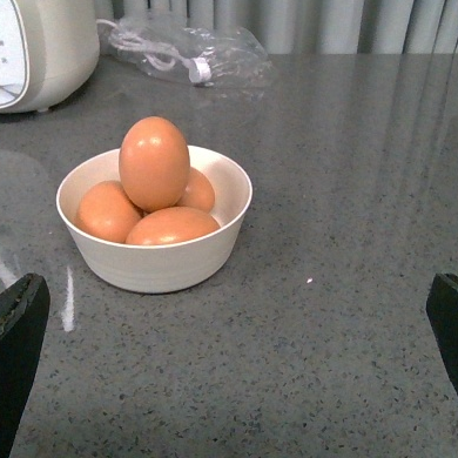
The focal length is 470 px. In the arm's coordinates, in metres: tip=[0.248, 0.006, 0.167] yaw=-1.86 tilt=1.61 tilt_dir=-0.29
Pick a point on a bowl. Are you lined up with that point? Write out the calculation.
Bowl: pixel (161, 269)
Going straight down, the gripper lands: below the picture
Error right in the picture ≈ -0.026 m
Error up in the picture ≈ 0.124 m
Picture right, in the arm's axes = (cos(yaw), sin(yaw)) = (cos(-1.86), sin(-1.86)) = (-0.285, -0.958)
Picture up, in the arm's axes = (-sin(yaw), cos(yaw)) = (0.958, -0.285)
Move = error right · picture right + error up · picture up = -0.026 · (-0.285, -0.958) + 0.124 · (0.958, -0.285) = (0.126, -0.010) m
New position = tip + move = (0.248, 0.006) + (0.126, -0.010) = (0.374, -0.004) m
Distance to move = √(0.126² + (-0.010)²) = 0.126 m
Lined up (within 0.02 m)? 0.126 ≥ 0.02, so no
